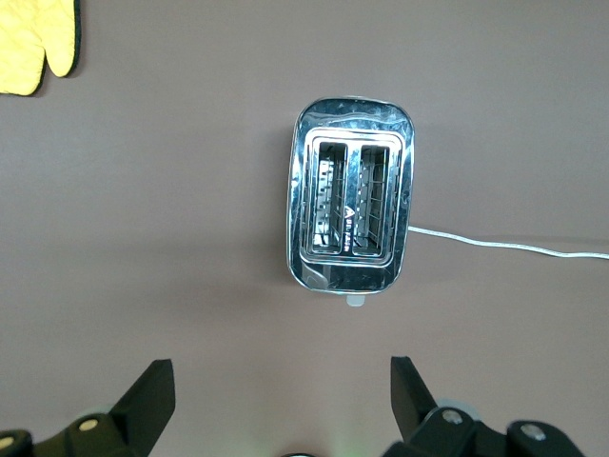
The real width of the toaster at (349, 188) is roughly 15.5 cm.
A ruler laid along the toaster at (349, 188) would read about 24.7 cm.
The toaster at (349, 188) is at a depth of 46.0 cm.
